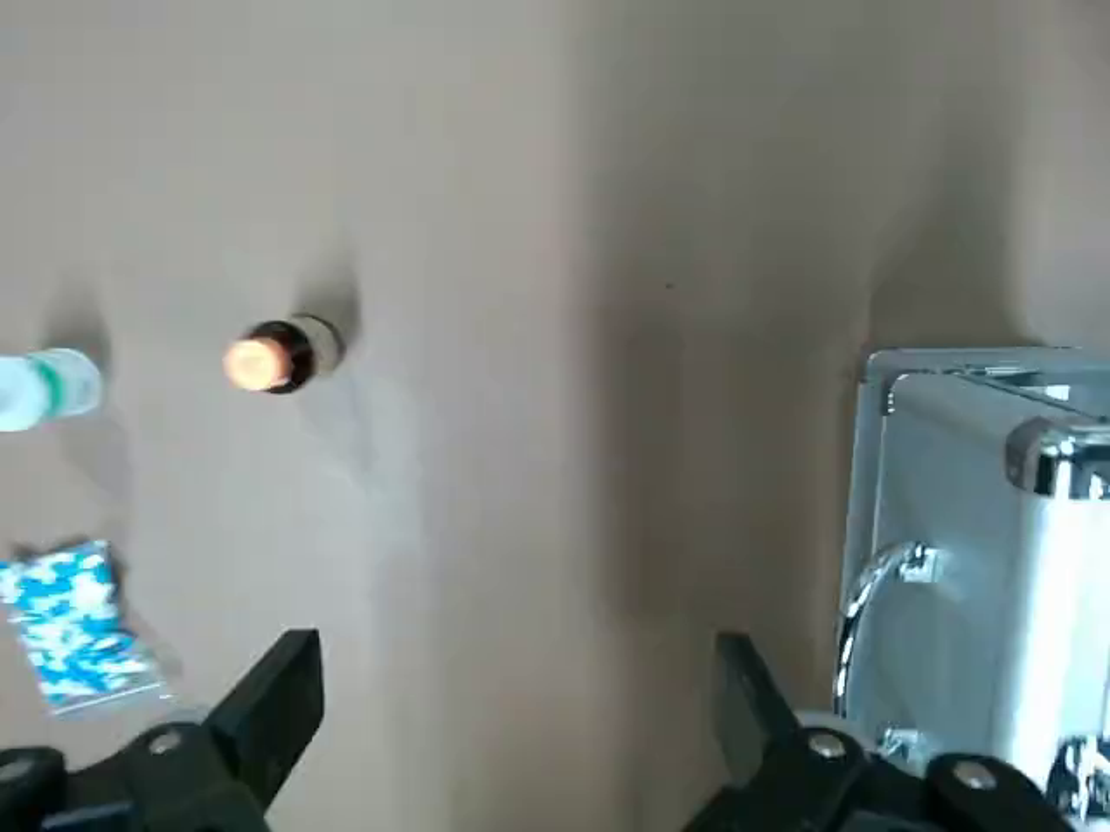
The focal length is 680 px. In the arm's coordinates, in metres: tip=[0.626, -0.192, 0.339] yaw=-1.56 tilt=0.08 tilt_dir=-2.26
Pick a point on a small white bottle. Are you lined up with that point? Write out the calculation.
Small white bottle: at (47, 385)
Going straight down, the gripper lands at: (526, 414)
Gap right in the picture ~ -0.299 m
Gap up in the picture ~ 0.030 m
Picture right, in the arm's axes = (cos(yaw), sin(yaw)) = (cos(-1.56), sin(-1.56)) = (0.011, -1.000)
Picture up, in the arm's axes = (-sin(yaw), cos(yaw)) = (1.000, 0.011)
Move = gap right * picture right + gap up * picture up = -0.299 * (0.011, -1.000) + 0.030 * (1.000, 0.011) = (0.027, 0.299) m
New position = tip + move = (0.626, -0.192) + (0.027, 0.299) = (0.653, 0.107) m
Length of the move = sqrt(0.027**2 + 0.299**2) = 0.300 m
Lined up (within 0.02 m)? 0.300 >= 0.02, so no
